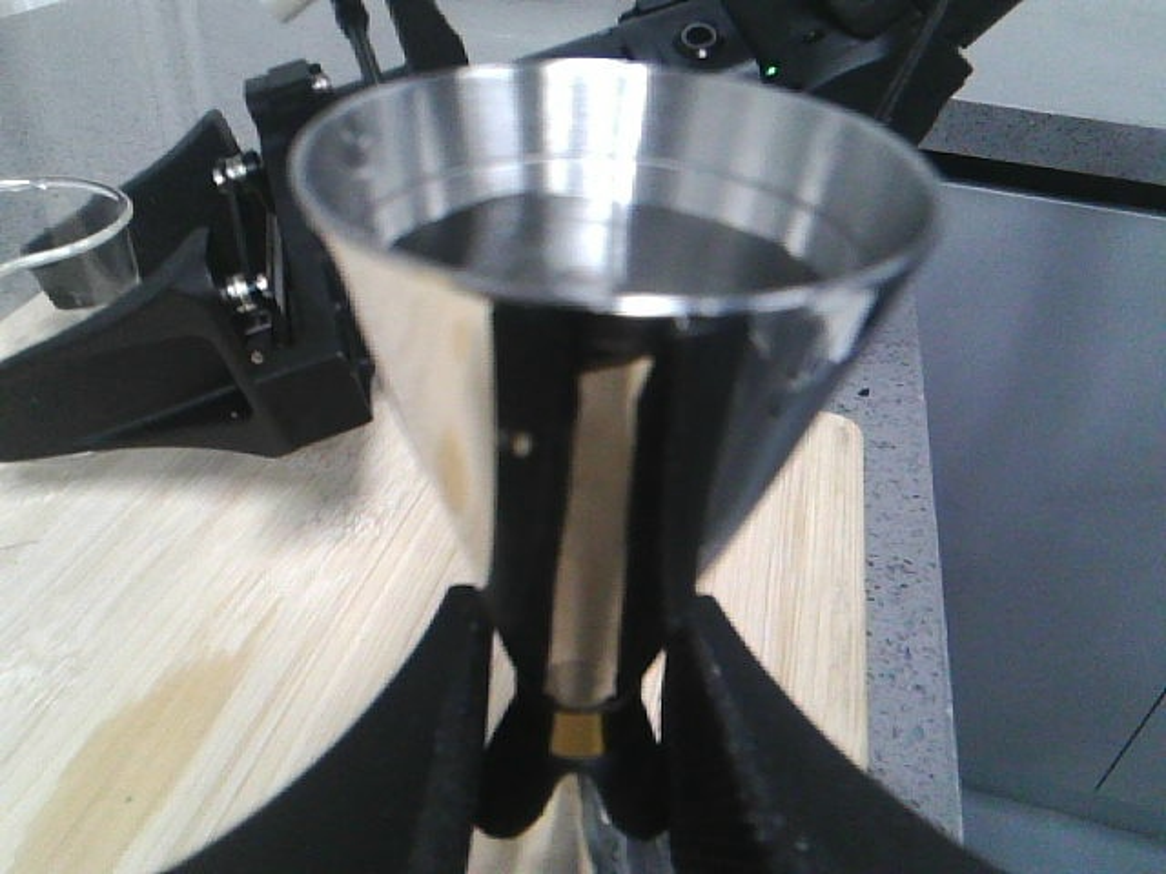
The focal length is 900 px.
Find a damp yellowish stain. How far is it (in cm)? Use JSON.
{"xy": [119, 778], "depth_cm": 16.9}
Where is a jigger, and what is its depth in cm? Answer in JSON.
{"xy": [616, 272], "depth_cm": 11.1}
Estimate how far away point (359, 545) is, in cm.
22.1
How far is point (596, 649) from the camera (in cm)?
9.8
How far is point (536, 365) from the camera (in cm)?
7.0
